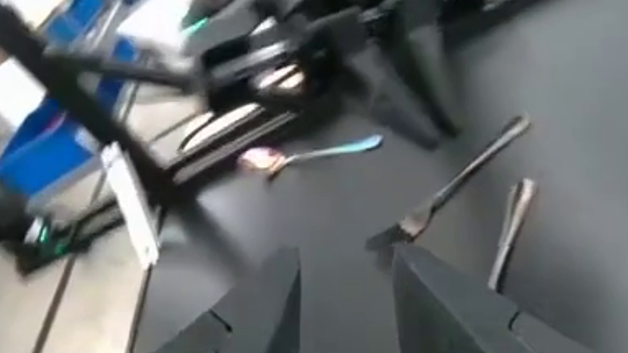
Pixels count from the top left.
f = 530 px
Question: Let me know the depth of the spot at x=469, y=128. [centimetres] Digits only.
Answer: 48.7

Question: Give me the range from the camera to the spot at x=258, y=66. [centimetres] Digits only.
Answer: 27.1

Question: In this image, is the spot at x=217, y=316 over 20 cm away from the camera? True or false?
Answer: False

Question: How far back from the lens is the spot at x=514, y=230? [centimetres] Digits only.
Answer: 38.2

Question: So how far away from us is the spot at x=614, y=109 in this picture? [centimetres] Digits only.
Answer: 41.5

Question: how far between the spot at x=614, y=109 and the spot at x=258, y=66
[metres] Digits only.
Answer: 0.295

